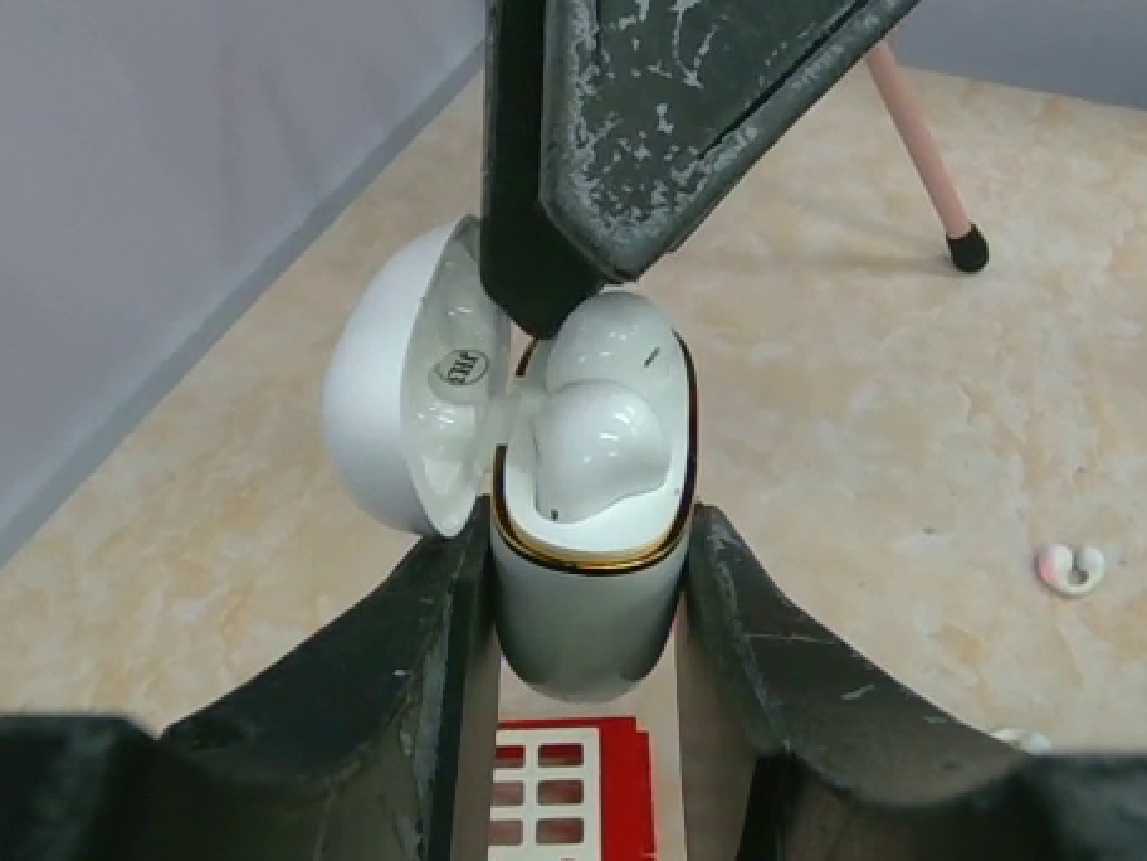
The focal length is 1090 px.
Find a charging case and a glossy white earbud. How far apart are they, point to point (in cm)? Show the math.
Charging case: pixel (436, 419), depth ≈ 11.6 cm
Glossy white earbud: pixel (599, 429), depth ≈ 11.7 cm
Difference in the image plane ≈ 1.7 cm
Depth difference = 11.7 - 11.6 = 0.1 cm
Distance = sqrt(difference in the image plane^2 + depth difference^2) = sqrt(1.7^2 + 0.1^2) = 1.7 cm
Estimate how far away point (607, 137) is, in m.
0.108
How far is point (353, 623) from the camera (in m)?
0.103
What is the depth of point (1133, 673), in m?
0.445
